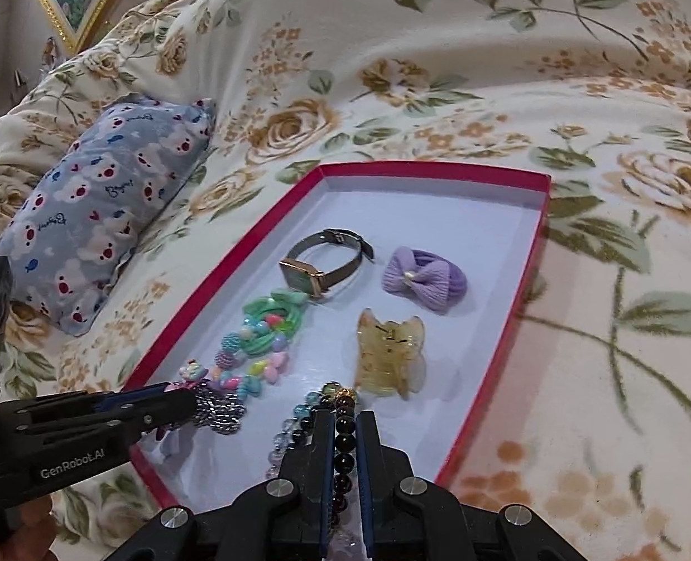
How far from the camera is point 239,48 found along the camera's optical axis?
21.00 inches

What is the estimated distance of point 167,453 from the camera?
18.4 centimetres

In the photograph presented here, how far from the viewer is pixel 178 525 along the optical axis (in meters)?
0.055

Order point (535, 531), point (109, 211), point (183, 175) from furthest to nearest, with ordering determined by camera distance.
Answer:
point (183, 175), point (109, 211), point (535, 531)

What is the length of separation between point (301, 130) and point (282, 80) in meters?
0.109

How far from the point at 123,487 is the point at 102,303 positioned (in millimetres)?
397

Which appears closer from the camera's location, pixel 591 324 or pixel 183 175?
pixel 591 324

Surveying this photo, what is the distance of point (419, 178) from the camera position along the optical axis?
10.76 inches

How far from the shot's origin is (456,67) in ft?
1.336

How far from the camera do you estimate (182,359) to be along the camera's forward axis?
0.240m

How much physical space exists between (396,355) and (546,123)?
32.3cm

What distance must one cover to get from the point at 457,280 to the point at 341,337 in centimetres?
7.6

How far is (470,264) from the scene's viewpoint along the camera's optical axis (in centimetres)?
20.6

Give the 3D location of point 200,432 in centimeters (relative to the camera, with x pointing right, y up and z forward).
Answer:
(-9.3, -9.3, 18.7)

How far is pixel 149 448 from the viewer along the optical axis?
0.191m

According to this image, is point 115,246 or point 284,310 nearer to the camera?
point 284,310

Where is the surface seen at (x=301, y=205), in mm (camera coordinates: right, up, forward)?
(-41, 71, 317)

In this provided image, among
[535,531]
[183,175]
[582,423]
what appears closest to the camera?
[535,531]

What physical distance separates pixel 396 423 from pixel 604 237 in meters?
0.182

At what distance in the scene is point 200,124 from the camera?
654 mm

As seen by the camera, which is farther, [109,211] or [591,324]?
[109,211]

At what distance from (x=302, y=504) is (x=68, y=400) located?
0.191 meters

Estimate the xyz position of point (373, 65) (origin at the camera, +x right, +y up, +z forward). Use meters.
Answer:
(0.043, 0.332, 0.450)
